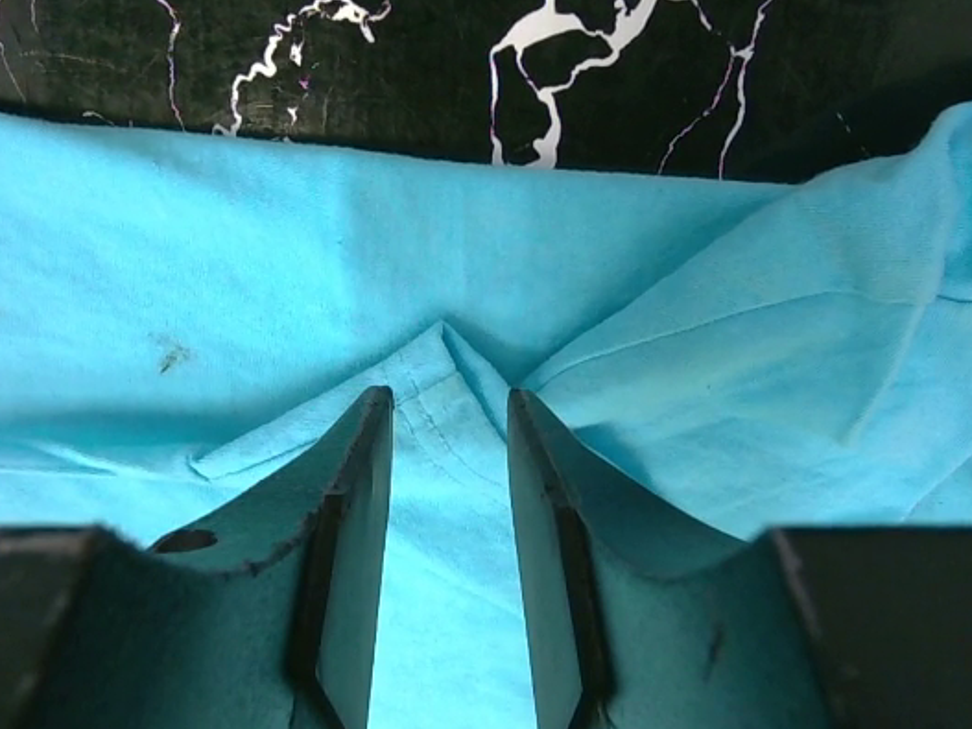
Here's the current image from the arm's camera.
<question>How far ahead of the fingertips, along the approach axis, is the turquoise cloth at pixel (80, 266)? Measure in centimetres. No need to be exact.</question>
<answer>5 centimetres</answer>
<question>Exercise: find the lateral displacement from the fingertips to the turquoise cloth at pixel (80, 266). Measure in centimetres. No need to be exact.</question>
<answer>Left 10 centimetres</answer>
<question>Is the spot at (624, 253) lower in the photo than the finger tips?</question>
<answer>No</answer>
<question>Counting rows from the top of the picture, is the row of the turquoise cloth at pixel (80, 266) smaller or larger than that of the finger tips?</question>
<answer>Smaller</answer>
